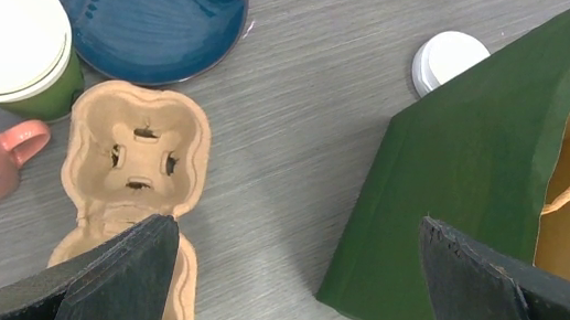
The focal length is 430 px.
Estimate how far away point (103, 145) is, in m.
0.342
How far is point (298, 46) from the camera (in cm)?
45.4
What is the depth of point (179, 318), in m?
0.324
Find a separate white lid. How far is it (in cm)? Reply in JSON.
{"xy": [10, 19], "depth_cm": 27.2}
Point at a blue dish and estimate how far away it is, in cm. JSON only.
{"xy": [154, 19], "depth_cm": 41.2}
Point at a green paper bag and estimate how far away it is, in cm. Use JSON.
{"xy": [468, 158], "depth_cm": 25.1}
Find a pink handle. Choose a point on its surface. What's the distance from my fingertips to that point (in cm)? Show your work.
Where the fingertips would meet: pixel (296, 224), depth ≈ 14.9 cm
Pink handle: pixel (24, 140), depth ≈ 34.0 cm
Ahead = object depth - fingertip depth = 34.0 - 14.9 = 19.1 cm
Right of the fingertips ≈ -22.0 cm
Down from the fingertips ≈ -4.2 cm
Distance = √(ahead² + right² + down²) = √(19.1² + (-22.0)² + (-4.2)²) = 29.4 cm
